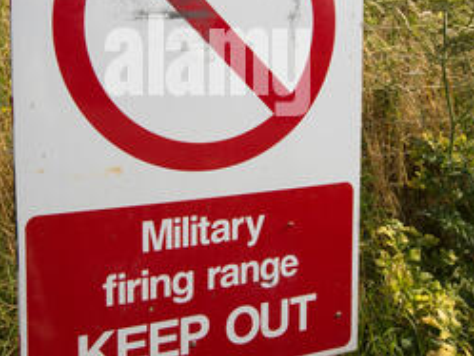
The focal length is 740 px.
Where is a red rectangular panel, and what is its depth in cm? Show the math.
Position in the image: (183, 292)
Edges: (27, 330), (351, 254)
Size in the image = sqrt((351 - 27)^2 + (330 - 254)^2) = 333 px
Physical size ≈ 36.8 cm
Distance = focal length * physical size / size in the image = 740 * 36.8 / 333 = 81.8 cm
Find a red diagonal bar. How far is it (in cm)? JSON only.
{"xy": [198, 14], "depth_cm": 81.3}
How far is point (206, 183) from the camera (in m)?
0.83
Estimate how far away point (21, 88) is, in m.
0.75
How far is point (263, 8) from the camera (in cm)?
84.7
